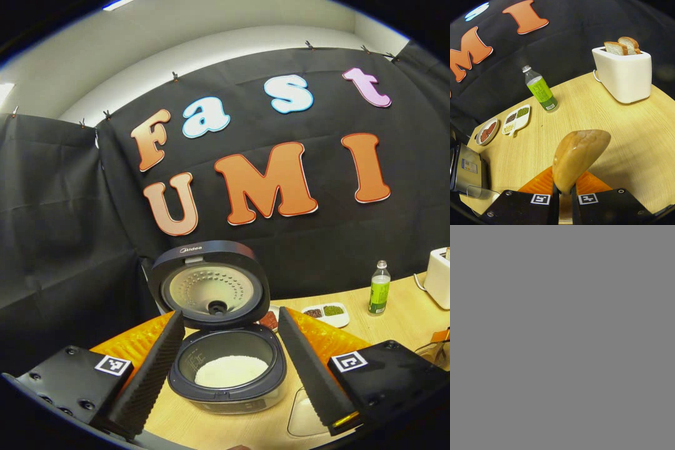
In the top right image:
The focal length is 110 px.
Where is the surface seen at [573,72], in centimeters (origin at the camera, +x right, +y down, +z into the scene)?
(5.9, -25.0, 56.5)

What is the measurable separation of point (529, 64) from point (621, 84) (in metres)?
0.458

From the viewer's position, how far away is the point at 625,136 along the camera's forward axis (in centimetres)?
21.8

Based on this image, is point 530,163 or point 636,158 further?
point 530,163

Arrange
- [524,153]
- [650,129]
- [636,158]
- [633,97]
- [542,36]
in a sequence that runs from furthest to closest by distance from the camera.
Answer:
[542,36], [524,153], [633,97], [650,129], [636,158]

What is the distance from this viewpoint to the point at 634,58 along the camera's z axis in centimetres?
18.0

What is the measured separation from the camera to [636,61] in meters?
0.183

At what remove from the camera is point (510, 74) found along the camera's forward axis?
518 millimetres

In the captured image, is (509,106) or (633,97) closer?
(633,97)

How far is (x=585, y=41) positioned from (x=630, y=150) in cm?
56.6

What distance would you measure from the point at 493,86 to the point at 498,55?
218 millimetres

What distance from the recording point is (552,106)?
387 mm

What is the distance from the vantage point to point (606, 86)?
352 millimetres

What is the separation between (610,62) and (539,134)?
12.42 inches

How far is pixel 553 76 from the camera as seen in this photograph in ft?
1.863

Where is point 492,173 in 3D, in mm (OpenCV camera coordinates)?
(-255, 245, 278)

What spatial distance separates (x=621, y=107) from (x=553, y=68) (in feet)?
1.350

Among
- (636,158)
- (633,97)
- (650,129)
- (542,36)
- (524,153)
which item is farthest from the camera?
(542,36)

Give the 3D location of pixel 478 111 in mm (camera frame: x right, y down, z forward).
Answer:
(-630, -16, 643)

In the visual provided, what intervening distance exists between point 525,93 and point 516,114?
19.3cm

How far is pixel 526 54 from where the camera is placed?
0.458 meters

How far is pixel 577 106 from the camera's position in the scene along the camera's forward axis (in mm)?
370

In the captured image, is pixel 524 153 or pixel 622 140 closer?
pixel 622 140
